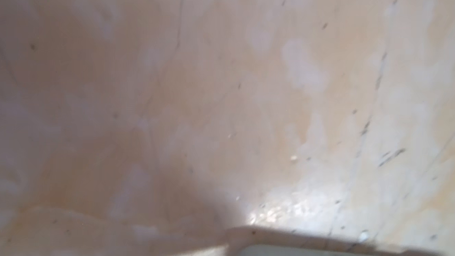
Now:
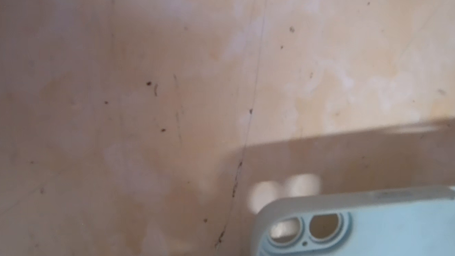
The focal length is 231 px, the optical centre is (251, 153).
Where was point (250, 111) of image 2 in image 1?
[395, 1]
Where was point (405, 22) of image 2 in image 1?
out of view
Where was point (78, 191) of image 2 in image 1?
[264, 86]
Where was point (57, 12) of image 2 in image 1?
out of view
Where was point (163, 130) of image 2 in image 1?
[325, 26]
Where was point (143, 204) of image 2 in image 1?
[309, 97]
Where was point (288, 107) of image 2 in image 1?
out of view
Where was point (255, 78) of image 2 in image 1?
out of view
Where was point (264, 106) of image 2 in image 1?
out of view
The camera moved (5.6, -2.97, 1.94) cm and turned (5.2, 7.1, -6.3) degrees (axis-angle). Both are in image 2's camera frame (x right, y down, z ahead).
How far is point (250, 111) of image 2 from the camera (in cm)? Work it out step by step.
Same point in image 1: (395, 1)
Lens distortion: small, but non-square pixels can throw off triangulation
Depth ≈ 9.4 cm
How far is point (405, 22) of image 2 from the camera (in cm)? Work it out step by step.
Same point in image 1: out of view, so can't triangulate
Depth ≈ 10.9 cm
